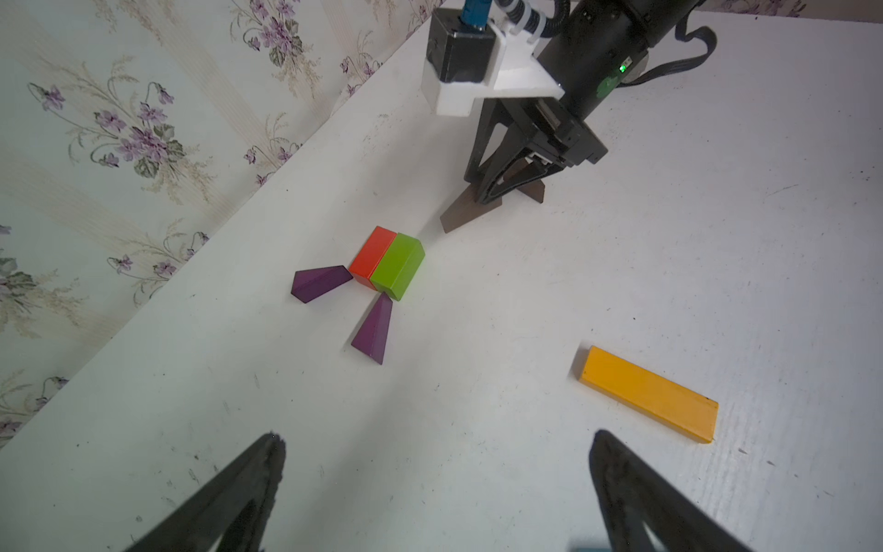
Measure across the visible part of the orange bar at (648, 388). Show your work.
Actual size ≈ 3.1 cm
Edge pixels: (638, 411), (655, 374)
Size in the image = √((655 - 638)² + (411 - 374)²) = 41 px
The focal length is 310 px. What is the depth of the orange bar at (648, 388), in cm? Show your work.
Distance from the camera = focal length · actual size / size in the image = 310 · 3.1 / 41 = 23.4 cm
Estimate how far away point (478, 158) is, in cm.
29.0
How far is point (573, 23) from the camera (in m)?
0.205
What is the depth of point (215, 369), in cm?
34.6
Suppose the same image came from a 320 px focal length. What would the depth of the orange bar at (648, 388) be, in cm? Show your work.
Distance from the camera = focal length · actual size / size in the image = 320 · 3.1 / 41 = 24.2 cm
